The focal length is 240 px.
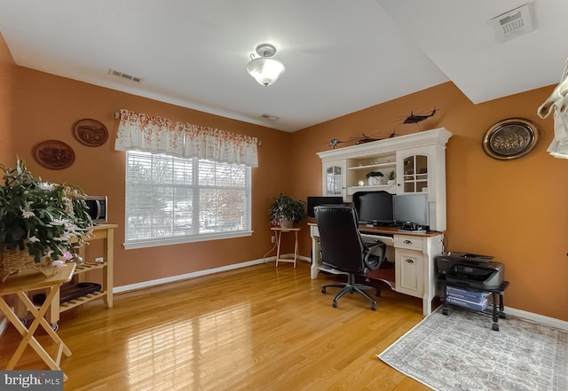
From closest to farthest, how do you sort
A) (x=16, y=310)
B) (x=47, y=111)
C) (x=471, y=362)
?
(x=471, y=362) < (x=16, y=310) < (x=47, y=111)

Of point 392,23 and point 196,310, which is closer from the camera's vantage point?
point 392,23

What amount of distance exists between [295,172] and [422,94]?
8.15ft

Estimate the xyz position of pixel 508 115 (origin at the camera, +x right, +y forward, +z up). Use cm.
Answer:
(232, 250, 83)

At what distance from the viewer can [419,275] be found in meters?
2.53

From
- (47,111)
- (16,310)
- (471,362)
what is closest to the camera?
(471,362)

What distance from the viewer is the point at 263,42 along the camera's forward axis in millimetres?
2141

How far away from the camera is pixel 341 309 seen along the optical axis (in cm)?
256

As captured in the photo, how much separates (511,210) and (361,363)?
2.19 metres

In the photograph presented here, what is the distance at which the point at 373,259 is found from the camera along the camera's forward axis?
2.67m

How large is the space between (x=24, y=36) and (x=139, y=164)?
154cm

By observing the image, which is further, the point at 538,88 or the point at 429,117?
the point at 429,117

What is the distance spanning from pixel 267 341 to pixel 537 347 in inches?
83.2

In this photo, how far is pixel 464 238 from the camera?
276 cm

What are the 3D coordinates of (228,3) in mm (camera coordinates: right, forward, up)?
(-393, 1716, 1366)

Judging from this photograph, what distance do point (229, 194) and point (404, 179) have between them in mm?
2680

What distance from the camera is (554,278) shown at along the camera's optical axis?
2.26 metres

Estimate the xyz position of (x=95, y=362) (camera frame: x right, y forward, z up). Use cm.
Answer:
(-134, 171, -118)

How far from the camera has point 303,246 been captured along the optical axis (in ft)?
15.3

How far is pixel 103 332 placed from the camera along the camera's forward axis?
2.10 metres

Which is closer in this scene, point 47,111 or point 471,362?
point 471,362

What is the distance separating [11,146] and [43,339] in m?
1.82

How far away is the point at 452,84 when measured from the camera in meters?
2.85
